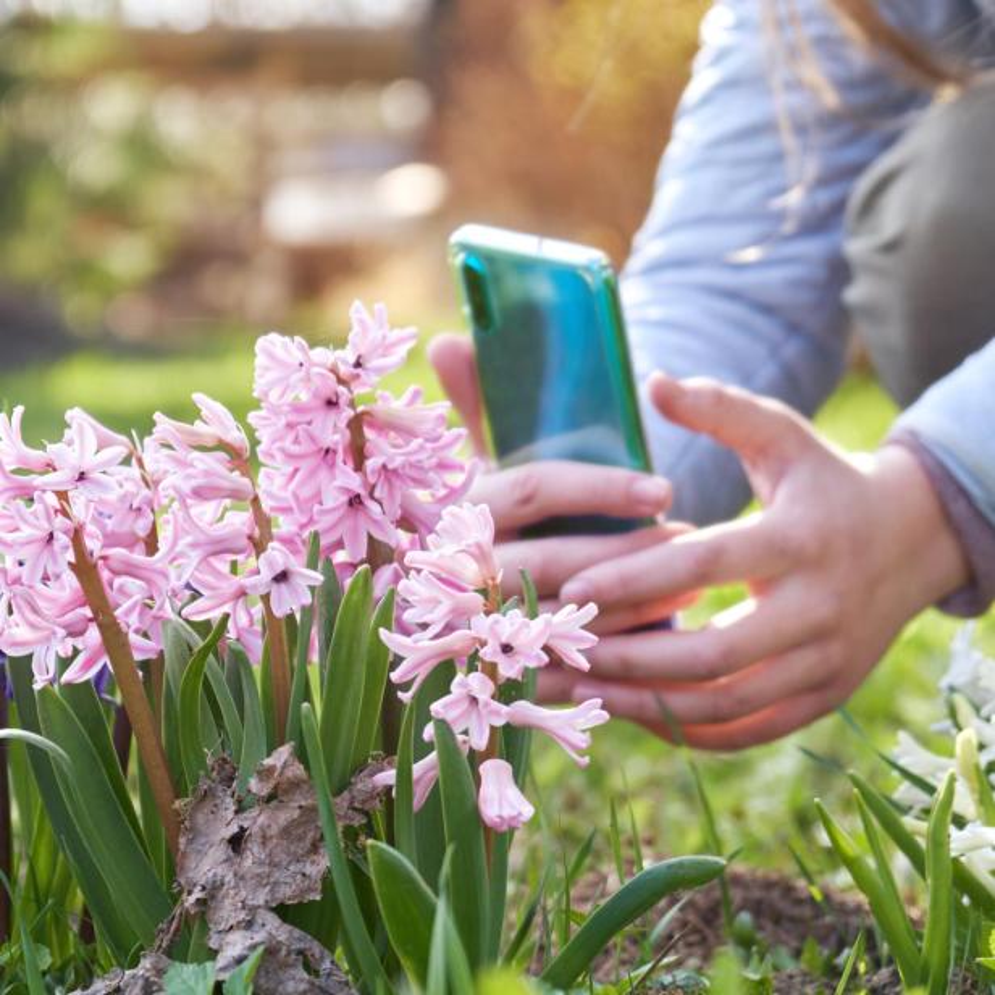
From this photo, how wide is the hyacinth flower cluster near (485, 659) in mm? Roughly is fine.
Approx. 55 mm
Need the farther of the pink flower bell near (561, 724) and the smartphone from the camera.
The smartphone
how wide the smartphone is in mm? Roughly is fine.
Approx. 59 mm
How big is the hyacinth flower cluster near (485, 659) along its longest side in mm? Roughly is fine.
Approx. 85 mm
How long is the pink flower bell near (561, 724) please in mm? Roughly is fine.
Approx. 25 mm
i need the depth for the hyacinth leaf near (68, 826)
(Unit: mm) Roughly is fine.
Approx. 756 mm
